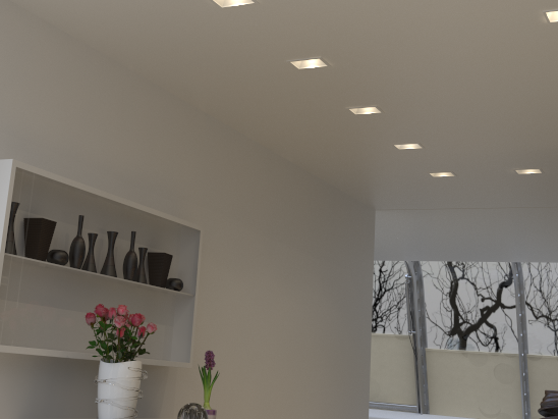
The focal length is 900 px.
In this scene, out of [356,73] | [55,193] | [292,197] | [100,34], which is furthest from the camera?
[292,197]

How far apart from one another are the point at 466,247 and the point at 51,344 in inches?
318

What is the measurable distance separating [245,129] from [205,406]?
2.29 m

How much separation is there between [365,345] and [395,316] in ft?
18.7

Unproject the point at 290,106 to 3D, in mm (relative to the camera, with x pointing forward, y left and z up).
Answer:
(6182, -80, 706)

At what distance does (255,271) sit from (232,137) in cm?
109

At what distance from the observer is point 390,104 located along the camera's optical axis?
601 cm

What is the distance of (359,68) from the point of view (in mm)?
5349

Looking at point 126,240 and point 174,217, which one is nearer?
point 126,240

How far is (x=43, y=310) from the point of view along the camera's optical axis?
4.55 m

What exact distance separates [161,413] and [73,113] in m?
2.05

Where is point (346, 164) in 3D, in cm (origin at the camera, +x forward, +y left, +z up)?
(777, -57, 39)

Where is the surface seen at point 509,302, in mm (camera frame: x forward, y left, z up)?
(14178, -3480, -1386)

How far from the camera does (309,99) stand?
5999mm

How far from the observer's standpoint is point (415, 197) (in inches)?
352

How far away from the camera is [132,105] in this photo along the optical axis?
5607mm

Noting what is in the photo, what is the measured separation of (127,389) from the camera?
14.9ft

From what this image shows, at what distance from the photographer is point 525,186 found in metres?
8.16

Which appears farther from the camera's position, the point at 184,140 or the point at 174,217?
the point at 184,140

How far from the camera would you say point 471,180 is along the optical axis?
8.10 metres

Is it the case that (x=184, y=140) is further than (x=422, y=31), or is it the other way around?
(x=184, y=140)

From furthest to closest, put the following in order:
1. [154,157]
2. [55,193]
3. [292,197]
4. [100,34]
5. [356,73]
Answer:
[292,197] → [154,157] → [356,73] → [100,34] → [55,193]

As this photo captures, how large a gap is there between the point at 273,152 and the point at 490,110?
80.6 inches
